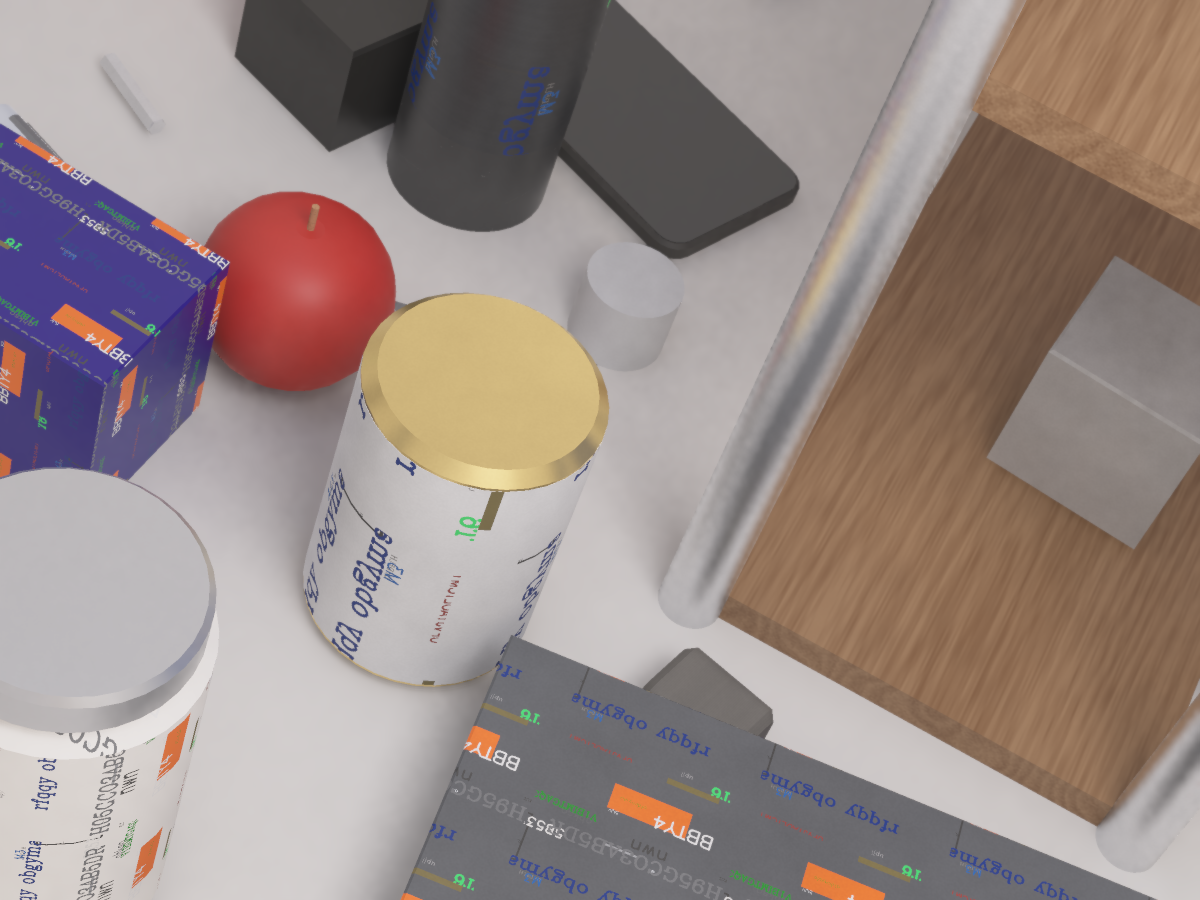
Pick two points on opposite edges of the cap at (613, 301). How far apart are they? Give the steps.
Actual size ≈ 3.4 cm
Opposite edges: (579, 288), (671, 325)
Size in the image = sqrt((671 - 579)^2 + (325 - 288)^2) = 99 px
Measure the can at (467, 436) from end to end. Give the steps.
Actual size ≈ 12.5 cm
Opposite edges: (381, 676), (516, 303)
Size in the image = sqrt((516 - 381)^2 + (676 - 303)^2) = 397 px
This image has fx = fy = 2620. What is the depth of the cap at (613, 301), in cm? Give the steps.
Distance from the camera = focal length * actual size / size in the image = 2620 * 3.4 / 99 = 90.0 cm
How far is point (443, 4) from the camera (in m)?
0.888
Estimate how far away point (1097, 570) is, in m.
0.907
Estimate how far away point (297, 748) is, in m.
0.796
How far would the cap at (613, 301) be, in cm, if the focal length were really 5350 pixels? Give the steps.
Distance from the camera = focal length * actual size / size in the image = 5350 * 3.4 / 99 = 183.7 cm
